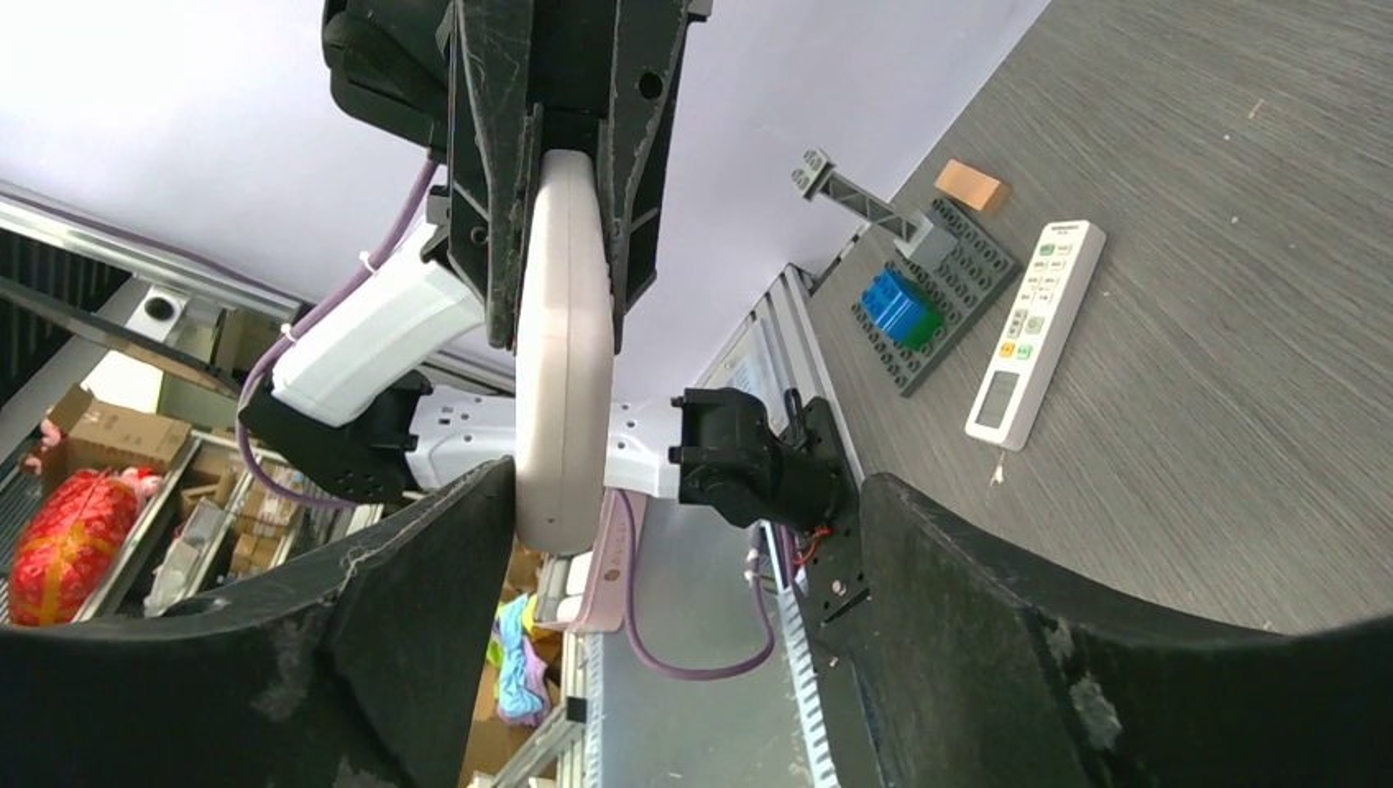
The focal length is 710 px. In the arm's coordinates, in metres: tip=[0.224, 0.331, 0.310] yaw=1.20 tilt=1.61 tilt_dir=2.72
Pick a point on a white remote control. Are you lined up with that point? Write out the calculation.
White remote control: at (1047, 302)
Spot straight below the gripper: (1343, 736)
Error right in the image ≈ -0.014 m
Error up in the image ≈ 0.251 m
Image right, in the arm's axes = (cos(yaw), sin(yaw)) = (cos(1.20), sin(1.20)) = (0.362, 0.932)
Image up, in the arm's axes = (-sin(yaw), cos(yaw)) = (-0.932, 0.362)
Move = error right · image right + error up · image up = -0.014 · (0.362, 0.932) + 0.251 · (-0.932, 0.362) = (-0.239, 0.078) m
New position = tip + move = (0.224, 0.331) + (-0.239, 0.078) = (-0.015, 0.409) m
Distance to move = √((-0.239)² + 0.078²) = 0.251 m
Lined up (within 0.02 m)? 0.251 ≥ 0.02, so no
